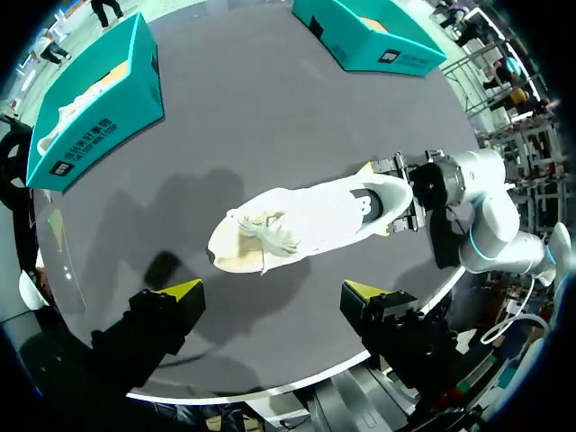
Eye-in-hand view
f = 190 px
- Nudge the shoe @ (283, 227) a little rightward in the picture: are the insole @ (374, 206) and the shoe then closer together or further apart?
- Closer together
- Looking at a see-through print of this image from behind, is the shoe to the left or right of the insole?
- Right
